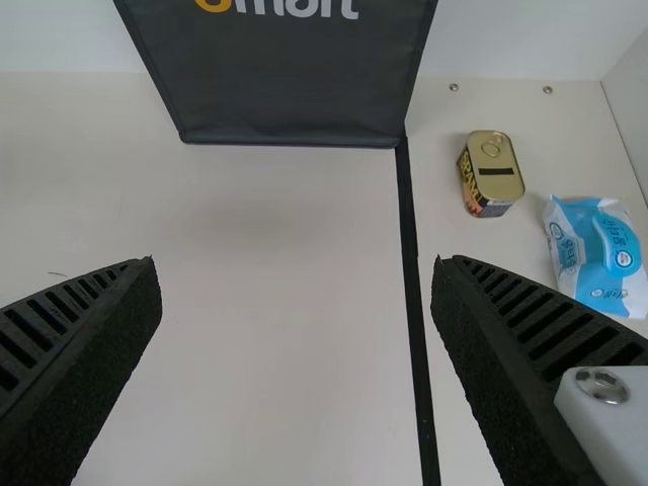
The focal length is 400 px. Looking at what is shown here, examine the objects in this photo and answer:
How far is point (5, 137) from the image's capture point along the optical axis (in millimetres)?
541

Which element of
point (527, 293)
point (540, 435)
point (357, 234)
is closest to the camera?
point (540, 435)

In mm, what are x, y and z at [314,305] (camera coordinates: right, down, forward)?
(-12, 70, 447)

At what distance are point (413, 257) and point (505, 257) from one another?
111 mm

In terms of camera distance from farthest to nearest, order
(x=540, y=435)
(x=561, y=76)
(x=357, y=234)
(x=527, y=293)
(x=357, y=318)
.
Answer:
(x=561, y=76) > (x=357, y=234) > (x=357, y=318) > (x=527, y=293) > (x=540, y=435)

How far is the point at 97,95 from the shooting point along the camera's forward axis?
57.6 cm

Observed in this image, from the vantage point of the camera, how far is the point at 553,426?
6.0cm

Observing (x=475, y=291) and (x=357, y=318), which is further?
(x=357, y=318)

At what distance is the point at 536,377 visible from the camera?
0.227 ft

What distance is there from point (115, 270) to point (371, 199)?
1.396 feet

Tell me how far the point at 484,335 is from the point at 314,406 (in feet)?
1.169

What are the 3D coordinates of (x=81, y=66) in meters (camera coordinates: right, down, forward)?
(-0.363, -0.263, 0.587)

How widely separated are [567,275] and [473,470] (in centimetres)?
22.7

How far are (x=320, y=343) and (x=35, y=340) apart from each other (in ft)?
1.199

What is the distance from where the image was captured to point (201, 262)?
467 millimetres

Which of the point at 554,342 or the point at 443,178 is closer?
the point at 554,342

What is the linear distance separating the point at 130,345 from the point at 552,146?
1.975 ft

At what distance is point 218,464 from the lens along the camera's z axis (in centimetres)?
37.9

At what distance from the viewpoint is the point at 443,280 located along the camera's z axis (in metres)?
0.105

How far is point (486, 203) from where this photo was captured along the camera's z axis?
1.517ft

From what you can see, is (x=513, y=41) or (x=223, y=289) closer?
(x=223, y=289)

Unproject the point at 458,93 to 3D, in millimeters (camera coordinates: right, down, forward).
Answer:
(198, -221, 587)

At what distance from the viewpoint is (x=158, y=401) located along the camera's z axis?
402mm
